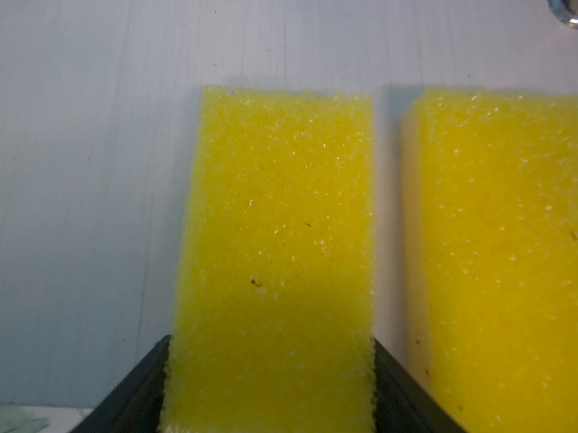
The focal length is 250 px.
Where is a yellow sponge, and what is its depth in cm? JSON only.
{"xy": [274, 230], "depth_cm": 8.8}
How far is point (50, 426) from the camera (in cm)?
15.5
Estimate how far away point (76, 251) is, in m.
0.110
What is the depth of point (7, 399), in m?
0.099
